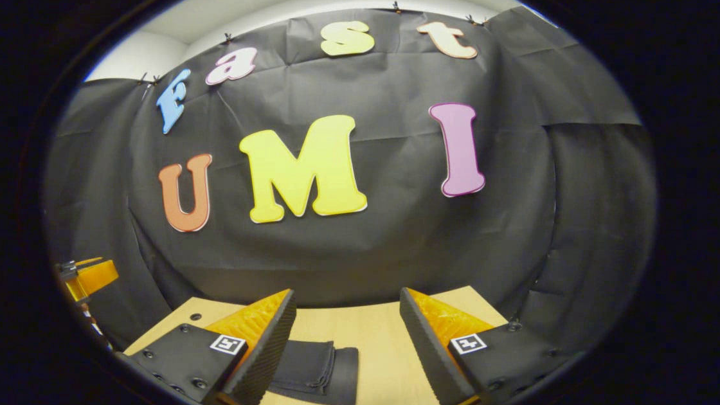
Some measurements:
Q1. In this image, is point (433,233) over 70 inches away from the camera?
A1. Nope.

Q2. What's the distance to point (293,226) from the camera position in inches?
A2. 28.0 inches.

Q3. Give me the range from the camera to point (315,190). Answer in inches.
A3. 28.1 inches.

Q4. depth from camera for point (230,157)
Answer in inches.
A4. 27.8 inches.

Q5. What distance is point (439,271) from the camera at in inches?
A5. 30.3 inches.

